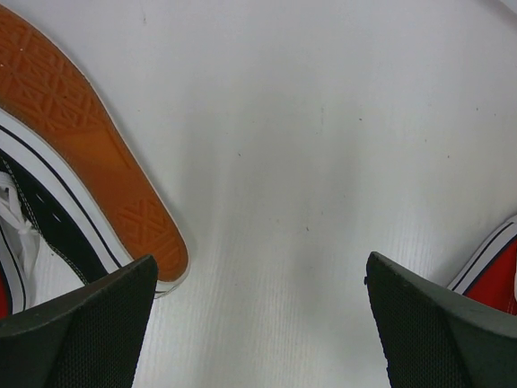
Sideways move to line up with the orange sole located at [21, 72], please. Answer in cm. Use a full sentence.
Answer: Relative to the jaws, the side-to-side position of the orange sole located at [21, 72] is 15.3 cm left.
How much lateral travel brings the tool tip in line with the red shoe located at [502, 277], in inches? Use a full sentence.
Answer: Compared with the fingertips, the red shoe located at [502, 277] sits off to the side by 8.7 in right.
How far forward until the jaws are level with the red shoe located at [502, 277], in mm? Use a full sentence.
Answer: Looking down the gripper's axis, the fingertips are behind the red shoe located at [502, 277] by 78 mm.
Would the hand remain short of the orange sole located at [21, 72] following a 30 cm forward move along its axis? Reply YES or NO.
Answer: NO.
